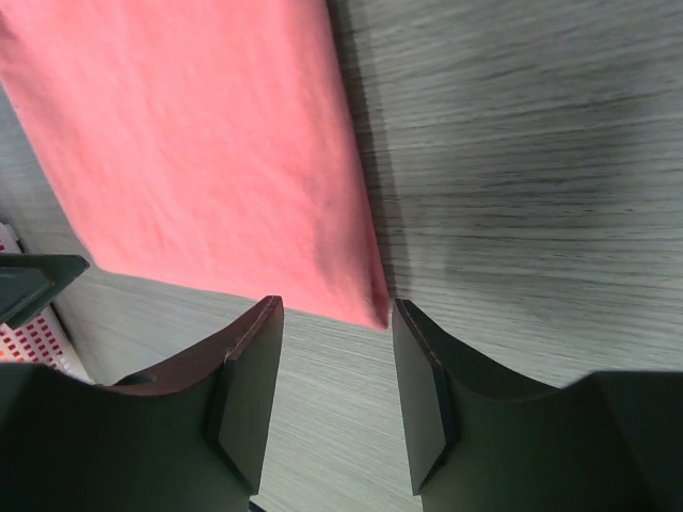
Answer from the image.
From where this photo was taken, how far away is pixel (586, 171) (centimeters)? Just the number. 11.5
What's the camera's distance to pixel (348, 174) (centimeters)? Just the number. 15.6
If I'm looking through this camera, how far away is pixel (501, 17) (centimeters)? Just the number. 11.2
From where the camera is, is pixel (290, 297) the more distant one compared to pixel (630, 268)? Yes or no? yes
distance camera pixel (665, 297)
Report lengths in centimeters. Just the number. 11.6
